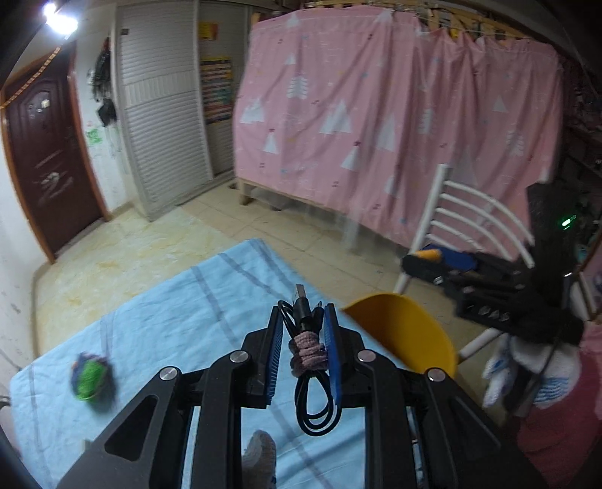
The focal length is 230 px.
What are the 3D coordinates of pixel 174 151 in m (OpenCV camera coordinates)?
(-1.094, -0.892, 1.606)

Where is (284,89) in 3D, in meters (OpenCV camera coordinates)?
(-0.109, -1.037, 1.160)

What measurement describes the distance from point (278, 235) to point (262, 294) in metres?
1.32

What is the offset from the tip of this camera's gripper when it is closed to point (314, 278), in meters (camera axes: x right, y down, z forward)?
(0.070, 0.092, 1.161)

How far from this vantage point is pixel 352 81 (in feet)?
3.17

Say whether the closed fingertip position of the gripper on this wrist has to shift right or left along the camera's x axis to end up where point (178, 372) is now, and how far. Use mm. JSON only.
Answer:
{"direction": "left", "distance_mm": 43}

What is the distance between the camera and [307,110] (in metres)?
1.18

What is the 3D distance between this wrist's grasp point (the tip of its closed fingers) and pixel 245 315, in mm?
138

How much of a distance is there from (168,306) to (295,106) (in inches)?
53.56

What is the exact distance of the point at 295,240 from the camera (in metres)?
1.53

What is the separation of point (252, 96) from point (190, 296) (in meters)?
1.54

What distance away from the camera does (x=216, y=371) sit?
6.8cm

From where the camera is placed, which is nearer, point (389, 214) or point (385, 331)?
point (385, 331)

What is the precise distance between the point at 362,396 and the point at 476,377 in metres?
1.24

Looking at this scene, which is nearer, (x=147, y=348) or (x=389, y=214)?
(x=147, y=348)

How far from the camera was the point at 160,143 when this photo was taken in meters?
1.46

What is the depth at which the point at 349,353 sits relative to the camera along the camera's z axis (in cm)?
8.2

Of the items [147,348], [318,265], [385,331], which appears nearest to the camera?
[147,348]

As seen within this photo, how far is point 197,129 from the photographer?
1.68 meters

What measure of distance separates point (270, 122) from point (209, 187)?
107.4 centimetres

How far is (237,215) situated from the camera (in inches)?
69.05

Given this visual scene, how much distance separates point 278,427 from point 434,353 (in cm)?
33.4

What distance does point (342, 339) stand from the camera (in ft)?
0.29

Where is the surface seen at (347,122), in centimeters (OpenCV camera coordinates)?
(24.8, -72.9, 109.1)

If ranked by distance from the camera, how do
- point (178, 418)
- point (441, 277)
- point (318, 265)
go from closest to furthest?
point (178, 418)
point (441, 277)
point (318, 265)

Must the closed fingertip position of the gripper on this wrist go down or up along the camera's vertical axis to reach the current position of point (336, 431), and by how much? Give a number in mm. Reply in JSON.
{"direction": "down", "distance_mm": 118}

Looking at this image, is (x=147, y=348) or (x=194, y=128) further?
(x=194, y=128)
